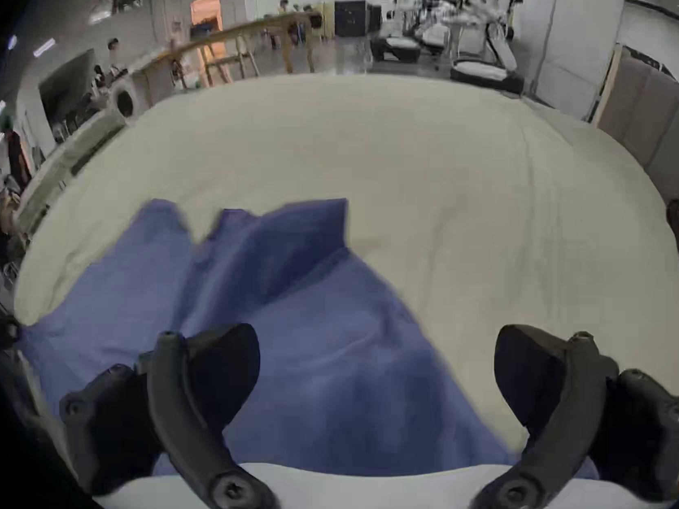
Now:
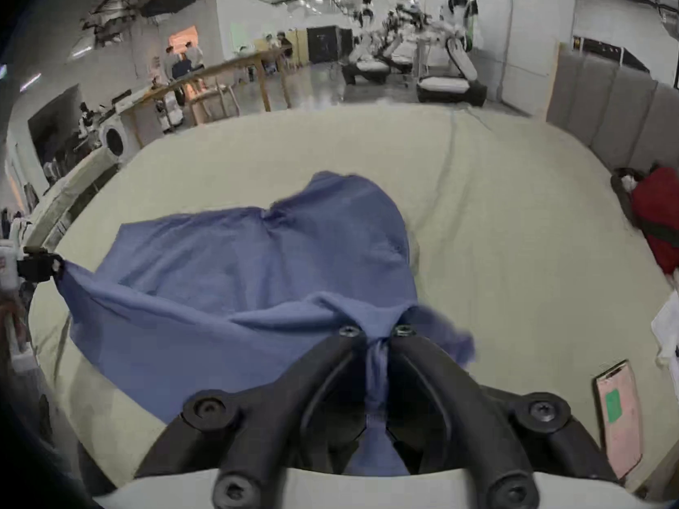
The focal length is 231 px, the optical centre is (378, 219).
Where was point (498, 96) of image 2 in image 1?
[532, 91]
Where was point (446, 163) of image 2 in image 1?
[526, 164]
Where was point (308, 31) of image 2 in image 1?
[336, 4]
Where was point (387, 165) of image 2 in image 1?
[459, 156]
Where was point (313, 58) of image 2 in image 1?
[340, 32]
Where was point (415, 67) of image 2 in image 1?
[447, 50]
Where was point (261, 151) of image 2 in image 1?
[283, 117]
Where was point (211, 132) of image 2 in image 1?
[227, 95]
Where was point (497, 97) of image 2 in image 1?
[531, 92]
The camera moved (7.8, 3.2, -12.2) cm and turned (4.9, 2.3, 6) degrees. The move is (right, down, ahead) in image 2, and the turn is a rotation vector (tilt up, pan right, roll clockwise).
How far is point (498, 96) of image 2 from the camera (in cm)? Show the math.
Match in image 1: (532, 91)
Lens distortion: too large to triangulate
Depth by eye ≈ 258.0 cm
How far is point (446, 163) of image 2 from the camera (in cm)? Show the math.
Match in image 1: (526, 164)
Lens distortion: too large to triangulate
Depth by eye ≈ 45.8 cm
